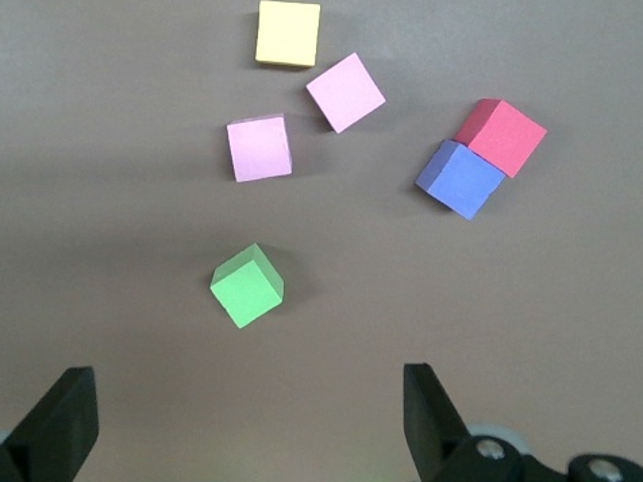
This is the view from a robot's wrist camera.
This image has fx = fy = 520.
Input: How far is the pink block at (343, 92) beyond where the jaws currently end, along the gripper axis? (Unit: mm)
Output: 389 millimetres
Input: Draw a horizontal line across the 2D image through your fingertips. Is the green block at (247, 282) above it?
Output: yes
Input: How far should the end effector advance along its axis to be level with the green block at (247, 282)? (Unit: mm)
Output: 408 millimetres
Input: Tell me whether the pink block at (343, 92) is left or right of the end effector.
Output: right
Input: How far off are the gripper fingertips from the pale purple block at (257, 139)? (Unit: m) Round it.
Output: 0.40 metres
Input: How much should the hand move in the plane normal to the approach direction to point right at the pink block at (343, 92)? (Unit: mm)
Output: right 74 millimetres and up 109 millimetres
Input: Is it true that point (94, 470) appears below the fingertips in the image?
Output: yes
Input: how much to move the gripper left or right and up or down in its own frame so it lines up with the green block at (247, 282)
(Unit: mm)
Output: left 27 millimetres and down 99 millimetres
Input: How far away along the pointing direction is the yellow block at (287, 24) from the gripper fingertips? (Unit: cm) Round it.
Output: 39 centimetres
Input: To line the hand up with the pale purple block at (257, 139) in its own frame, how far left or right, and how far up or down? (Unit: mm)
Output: left 15 millimetres and up 60 millimetres
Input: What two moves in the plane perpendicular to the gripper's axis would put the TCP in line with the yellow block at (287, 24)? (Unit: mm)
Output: right 16 millimetres and up 176 millimetres
